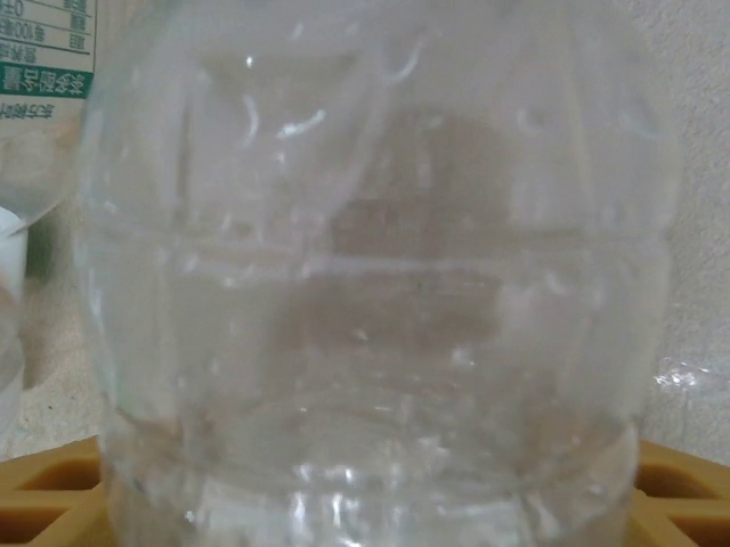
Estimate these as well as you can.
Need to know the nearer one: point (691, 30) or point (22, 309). point (691, 30)
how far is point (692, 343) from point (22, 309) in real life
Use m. around 0.144 m
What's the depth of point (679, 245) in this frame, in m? around 0.081 m
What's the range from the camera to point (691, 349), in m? around 0.084 m
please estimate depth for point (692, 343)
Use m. around 0.084 m
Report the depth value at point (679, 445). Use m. around 0.088 m
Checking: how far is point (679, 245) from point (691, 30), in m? around 0.036 m
